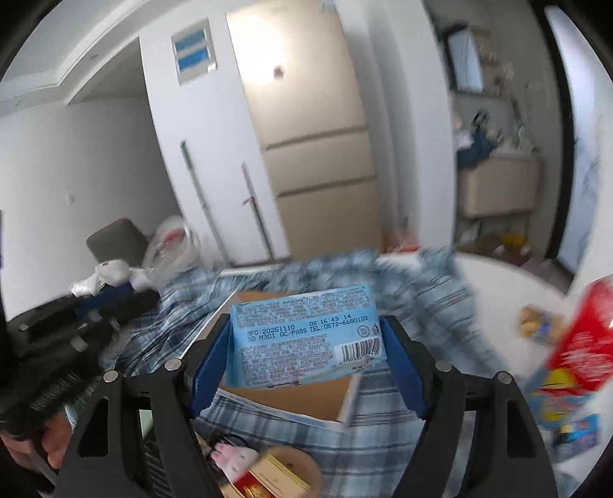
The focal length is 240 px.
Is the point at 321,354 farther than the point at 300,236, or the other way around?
the point at 300,236

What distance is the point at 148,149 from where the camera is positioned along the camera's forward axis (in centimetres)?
256.2

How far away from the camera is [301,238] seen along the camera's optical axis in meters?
1.27

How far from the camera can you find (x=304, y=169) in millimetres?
1076

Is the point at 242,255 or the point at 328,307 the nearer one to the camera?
the point at 328,307

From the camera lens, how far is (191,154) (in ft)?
4.98

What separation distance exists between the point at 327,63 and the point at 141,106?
3.21 metres

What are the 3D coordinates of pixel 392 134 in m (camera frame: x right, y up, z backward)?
(0.582, 0.818, -1.360)

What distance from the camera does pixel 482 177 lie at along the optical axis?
1.03 m

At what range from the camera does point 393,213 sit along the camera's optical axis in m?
1.70

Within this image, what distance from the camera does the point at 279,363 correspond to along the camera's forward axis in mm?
94

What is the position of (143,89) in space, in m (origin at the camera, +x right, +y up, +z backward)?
(-2.292, 2.352, -2.076)

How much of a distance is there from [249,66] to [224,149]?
771 millimetres

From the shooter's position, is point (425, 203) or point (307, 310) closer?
point (307, 310)

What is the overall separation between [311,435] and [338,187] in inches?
41.70

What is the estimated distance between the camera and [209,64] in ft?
3.78

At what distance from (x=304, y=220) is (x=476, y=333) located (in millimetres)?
1044

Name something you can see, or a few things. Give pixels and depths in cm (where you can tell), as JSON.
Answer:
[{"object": "cloth", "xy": [429, 314], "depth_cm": 27.7}, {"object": "small pink-and-white plush", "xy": [234, 456]}, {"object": "light-blue tissue pack", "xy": [305, 337], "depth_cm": 9.9}]
